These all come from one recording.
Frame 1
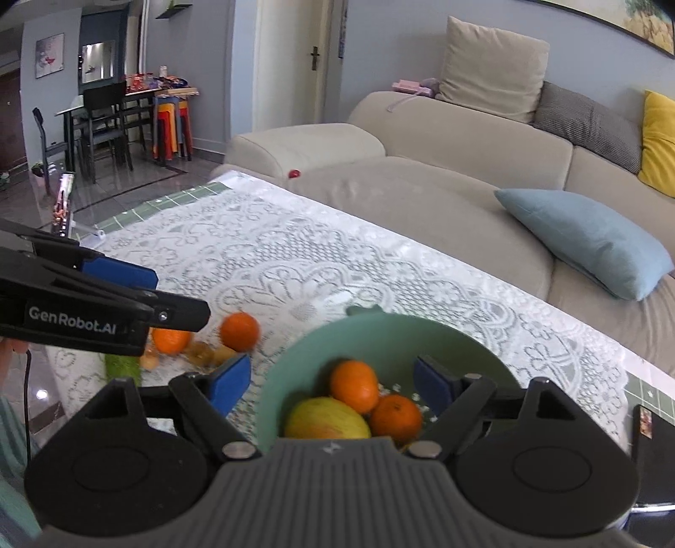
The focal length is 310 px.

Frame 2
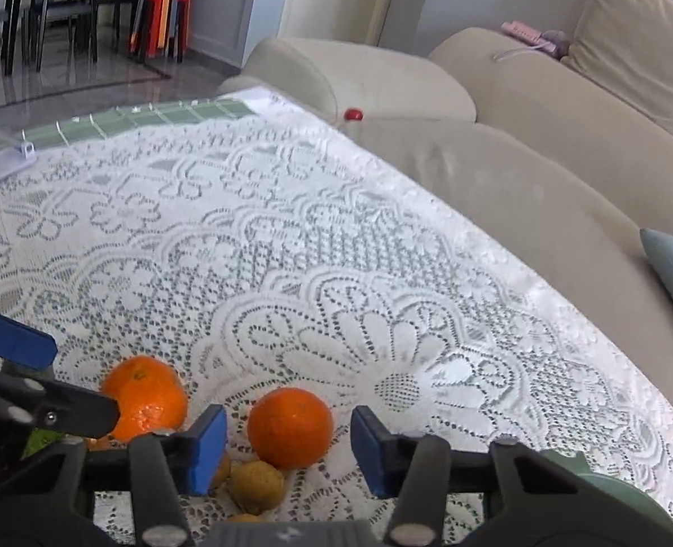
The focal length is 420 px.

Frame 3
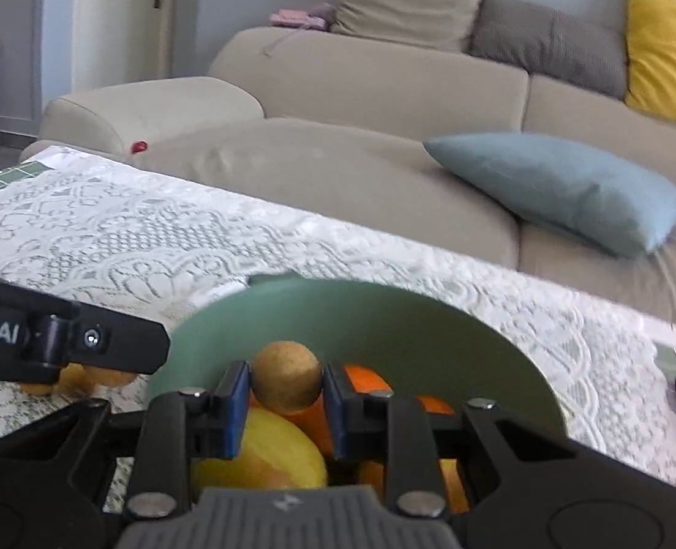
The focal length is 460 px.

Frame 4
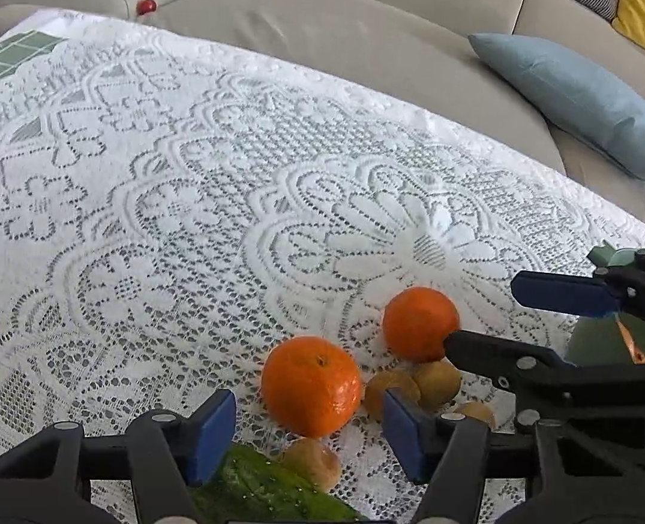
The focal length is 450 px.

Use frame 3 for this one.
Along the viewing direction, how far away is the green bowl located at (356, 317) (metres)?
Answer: 0.286
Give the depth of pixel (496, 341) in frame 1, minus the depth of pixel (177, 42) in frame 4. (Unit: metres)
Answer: -0.126
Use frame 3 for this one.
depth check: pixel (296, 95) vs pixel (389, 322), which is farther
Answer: pixel (296, 95)
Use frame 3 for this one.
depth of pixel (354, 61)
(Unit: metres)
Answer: 1.240
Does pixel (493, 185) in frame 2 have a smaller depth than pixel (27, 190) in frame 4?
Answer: No.
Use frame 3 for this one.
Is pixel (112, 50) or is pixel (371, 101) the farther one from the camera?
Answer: pixel (112, 50)
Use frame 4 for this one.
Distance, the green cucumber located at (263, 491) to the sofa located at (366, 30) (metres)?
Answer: 0.743
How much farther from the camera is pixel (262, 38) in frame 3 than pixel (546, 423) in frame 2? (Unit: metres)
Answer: 1.038
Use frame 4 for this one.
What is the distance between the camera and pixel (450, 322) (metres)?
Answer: 0.238
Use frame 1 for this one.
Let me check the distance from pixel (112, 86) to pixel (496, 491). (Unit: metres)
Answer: 3.032
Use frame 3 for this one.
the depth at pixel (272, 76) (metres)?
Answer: 1.303
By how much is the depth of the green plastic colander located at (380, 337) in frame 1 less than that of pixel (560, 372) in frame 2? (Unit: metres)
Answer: 0.068
